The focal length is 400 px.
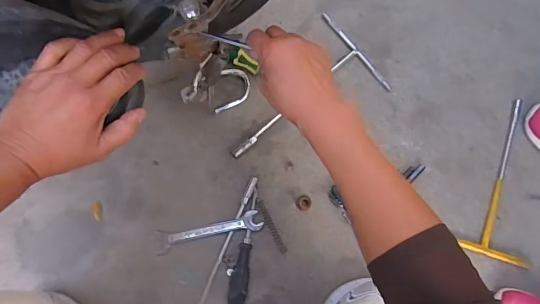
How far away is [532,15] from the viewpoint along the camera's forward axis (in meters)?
0.777

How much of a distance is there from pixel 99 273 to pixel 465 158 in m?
0.661

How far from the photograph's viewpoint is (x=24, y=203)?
634 millimetres

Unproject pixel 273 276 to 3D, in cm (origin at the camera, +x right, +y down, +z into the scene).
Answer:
(0.5, 21.2, 66.1)

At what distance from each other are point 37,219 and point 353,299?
529 mm

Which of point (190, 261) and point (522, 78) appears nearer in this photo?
point (190, 261)

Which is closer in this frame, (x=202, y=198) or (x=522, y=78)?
(x=202, y=198)

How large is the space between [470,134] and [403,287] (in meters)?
0.469

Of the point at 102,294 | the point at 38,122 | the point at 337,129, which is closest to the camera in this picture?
the point at 38,122

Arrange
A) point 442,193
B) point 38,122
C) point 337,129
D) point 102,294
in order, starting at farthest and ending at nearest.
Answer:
1. point 442,193
2. point 102,294
3. point 337,129
4. point 38,122

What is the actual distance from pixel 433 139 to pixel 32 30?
62.9cm

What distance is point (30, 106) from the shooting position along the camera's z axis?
33.3 centimetres

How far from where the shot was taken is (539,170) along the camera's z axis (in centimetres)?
71.5

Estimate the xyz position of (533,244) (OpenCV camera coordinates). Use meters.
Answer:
(0.467, 0.166, 0.724)

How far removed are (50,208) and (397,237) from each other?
1.823 feet

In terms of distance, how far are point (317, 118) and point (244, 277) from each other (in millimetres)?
341

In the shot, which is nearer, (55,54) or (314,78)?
(55,54)

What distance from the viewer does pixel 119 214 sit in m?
0.647

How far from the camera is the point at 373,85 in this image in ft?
2.349

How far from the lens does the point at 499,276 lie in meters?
0.711

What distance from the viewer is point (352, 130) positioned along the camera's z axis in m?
0.385

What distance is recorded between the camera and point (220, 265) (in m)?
0.648

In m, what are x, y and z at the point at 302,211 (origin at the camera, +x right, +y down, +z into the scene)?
(0.055, 0.102, 0.678)
